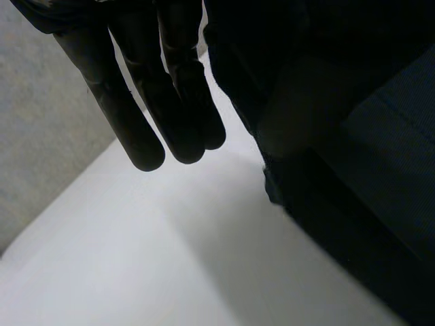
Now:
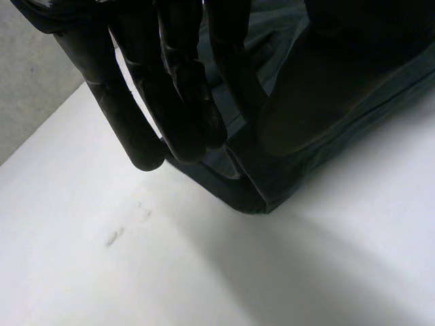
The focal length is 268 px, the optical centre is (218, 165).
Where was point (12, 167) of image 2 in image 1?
[54, 218]
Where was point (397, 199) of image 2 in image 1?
out of view
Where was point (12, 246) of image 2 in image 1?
out of view
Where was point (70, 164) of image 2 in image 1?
[133, 233]
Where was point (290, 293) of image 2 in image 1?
out of view
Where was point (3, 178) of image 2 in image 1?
[41, 233]
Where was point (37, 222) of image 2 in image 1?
out of view
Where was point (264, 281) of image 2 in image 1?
out of view
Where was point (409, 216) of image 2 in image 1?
out of view
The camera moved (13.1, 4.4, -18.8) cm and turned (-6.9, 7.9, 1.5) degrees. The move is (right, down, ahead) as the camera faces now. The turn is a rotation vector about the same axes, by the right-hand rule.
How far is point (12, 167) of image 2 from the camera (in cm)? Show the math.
Match in image 1: (54, 218)
Lens distortion: small
With the camera's turn undone = (54, 218) rotated by (6.9, -7.9, -1.5) degrees = (3, 194)
Parallax in y = 194 - 167 = 27 px
Pixels from centre = 194 - 165 = 29 px
Depth = (focal length × move down - pixels from centre × move ahead) / parallax = (268 × 4.4 - 29 × (-18.8)) / 27 = (1179.2 - (-545.2)) / 27 = 1724.4 / 27 = 63.9 cm
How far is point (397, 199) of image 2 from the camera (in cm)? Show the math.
Match in image 1: out of view, so can't triangulate
Estimated depth ≈ 19.1 cm
